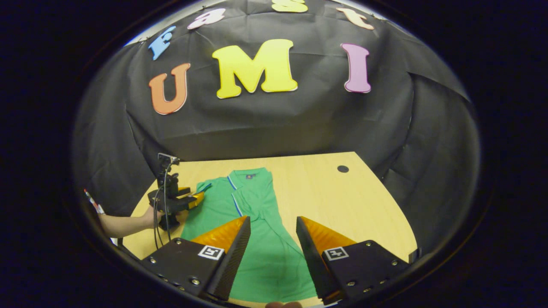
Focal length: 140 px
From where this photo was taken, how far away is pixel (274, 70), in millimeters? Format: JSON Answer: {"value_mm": 467}
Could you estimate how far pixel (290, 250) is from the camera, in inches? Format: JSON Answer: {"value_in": 10.6}
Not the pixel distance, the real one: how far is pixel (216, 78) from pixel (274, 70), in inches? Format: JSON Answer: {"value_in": 10.2}
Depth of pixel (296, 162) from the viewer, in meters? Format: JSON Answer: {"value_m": 0.643}
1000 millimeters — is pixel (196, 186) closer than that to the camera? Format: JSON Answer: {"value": true}
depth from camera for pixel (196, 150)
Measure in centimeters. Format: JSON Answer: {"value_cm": 67.0}
